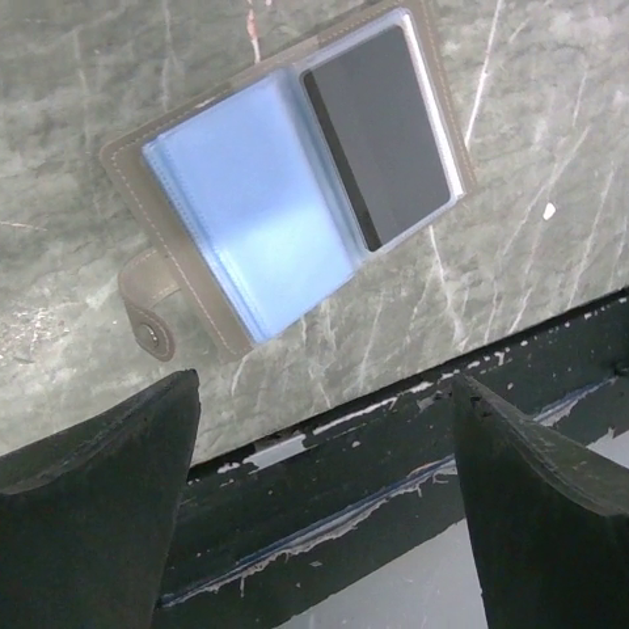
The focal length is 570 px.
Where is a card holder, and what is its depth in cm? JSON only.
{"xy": [283, 177], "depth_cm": 23.4}
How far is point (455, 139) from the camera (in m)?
0.288
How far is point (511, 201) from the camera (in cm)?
32.3
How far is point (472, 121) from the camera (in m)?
0.292
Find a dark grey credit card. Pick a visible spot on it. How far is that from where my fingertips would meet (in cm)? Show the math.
Where the fingertips would meet: at (322, 384), depth ≈ 14.9 cm
Dark grey credit card: at (361, 85), depth ≈ 24.1 cm
Ahead = object depth - fingertip depth = 24.1 - 14.9 = 9.2 cm
Right of the fingertips ≈ 1.3 cm
Down from the fingertips ≈ -11.7 cm
Distance = √(ahead² + right² + down²) = √(9.2² + 1.3² + (-11.7)²) = 14.9 cm
